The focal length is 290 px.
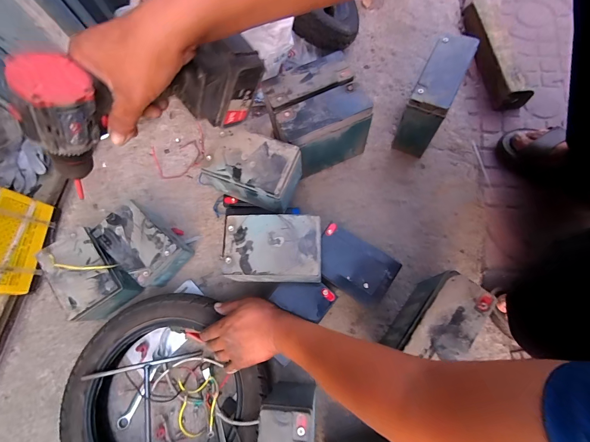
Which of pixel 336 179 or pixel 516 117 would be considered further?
pixel 516 117

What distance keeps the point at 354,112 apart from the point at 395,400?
1.508 ft

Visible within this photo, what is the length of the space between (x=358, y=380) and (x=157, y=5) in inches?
15.08

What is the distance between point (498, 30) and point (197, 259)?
0.962m

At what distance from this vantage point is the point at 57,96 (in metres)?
0.240

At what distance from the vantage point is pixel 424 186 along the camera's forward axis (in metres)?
0.665

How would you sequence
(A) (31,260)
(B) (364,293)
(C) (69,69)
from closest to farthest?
(C) (69,69) → (B) (364,293) → (A) (31,260)

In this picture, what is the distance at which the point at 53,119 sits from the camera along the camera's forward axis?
0.251 meters

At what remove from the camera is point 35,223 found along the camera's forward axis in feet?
1.956

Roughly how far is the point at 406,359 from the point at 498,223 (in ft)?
1.739

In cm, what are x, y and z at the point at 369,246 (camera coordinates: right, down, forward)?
(13.7, 4.7, 52.9)

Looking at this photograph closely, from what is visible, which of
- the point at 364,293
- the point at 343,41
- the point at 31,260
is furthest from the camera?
the point at 343,41

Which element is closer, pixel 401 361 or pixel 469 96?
pixel 401 361

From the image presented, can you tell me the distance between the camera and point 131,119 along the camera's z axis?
293mm

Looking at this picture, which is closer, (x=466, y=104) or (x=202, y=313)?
(x=202, y=313)

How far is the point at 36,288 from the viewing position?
60.6cm

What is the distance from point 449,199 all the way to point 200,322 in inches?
23.12

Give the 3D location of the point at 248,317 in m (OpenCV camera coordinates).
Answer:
(-0.075, 0.154, 0.462)

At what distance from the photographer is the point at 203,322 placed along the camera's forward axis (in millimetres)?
534

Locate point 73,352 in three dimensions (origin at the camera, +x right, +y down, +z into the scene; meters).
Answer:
(-0.441, 0.263, 0.577)

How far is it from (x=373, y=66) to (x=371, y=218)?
438 mm

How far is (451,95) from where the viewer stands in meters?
0.532

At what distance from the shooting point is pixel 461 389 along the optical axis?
220 millimetres
